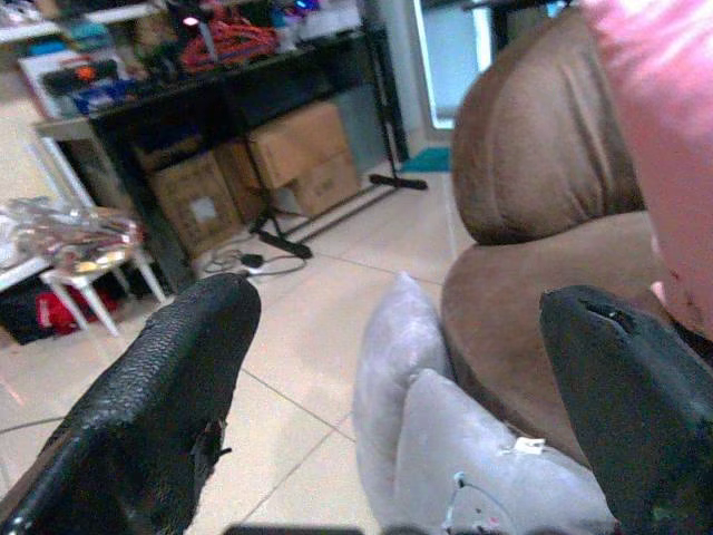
Camera-to-grey pillows located at (446,446) range? (Unit: centimeters)
about 47.2 cm

Camera-to-spot at (390,451) range? (Unit: centimeters)
about 60.2 cm

Camera-to-spot at (211,283) range? (Unit: centimeters)
about 9.1 cm

Camera-to-spot at (481,427) range? (Unit: centimeters)
about 47.1 cm

Camera-to-spot at (502,489) range? (Unit: centimeters)
about 40.9 cm

Camera-to-spot at (313,457) range? (Unit: centimeters)
about 92.8 cm

Find out if the spot at (546,225) is farther than 100 cm from the camera
Yes or no?
no

So how far away from us is the spot at (599,116) in this picture? (Unit: centimeters)
about 70.1 cm

